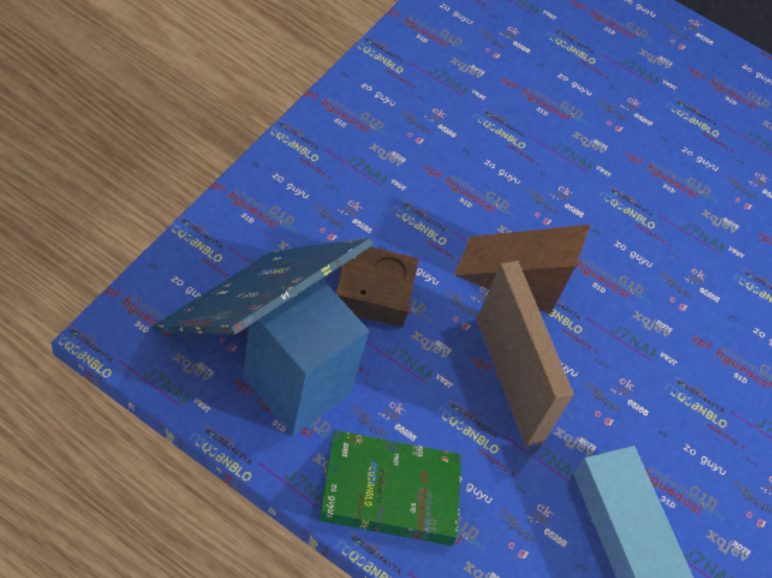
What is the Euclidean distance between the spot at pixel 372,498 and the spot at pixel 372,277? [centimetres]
Around 23.1 cm.
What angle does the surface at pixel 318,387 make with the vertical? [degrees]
Around 0 deg.
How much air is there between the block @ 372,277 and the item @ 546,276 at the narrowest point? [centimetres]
Around 4.4 cm.
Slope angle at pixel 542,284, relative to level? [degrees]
Around 90 deg.
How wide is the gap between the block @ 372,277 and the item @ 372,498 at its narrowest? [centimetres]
Around 12.7 cm.
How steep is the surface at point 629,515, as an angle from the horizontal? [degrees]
Around 0 deg.
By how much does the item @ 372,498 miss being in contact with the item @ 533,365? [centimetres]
Around 6.5 cm.
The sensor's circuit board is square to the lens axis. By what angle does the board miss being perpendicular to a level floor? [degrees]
Around 58 deg.
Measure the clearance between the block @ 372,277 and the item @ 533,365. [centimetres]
Around 7.3 cm.
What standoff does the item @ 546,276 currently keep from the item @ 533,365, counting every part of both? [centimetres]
Around 3.0 cm.
